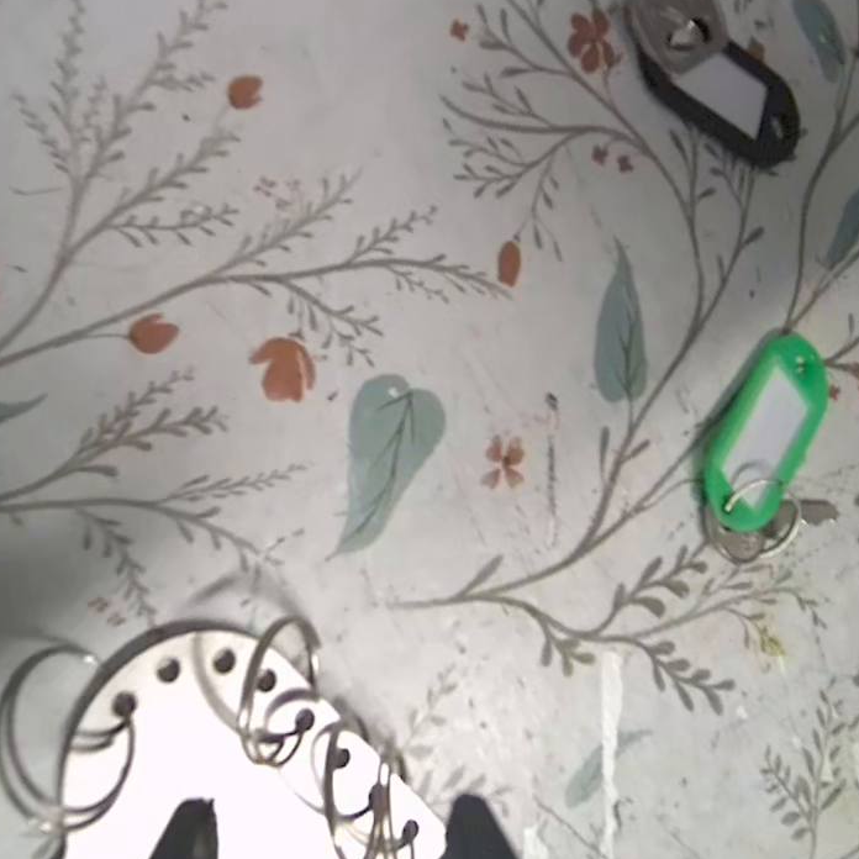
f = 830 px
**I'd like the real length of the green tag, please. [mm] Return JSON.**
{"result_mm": 48}

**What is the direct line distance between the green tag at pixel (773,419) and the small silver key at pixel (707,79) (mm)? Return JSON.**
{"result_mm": 74}

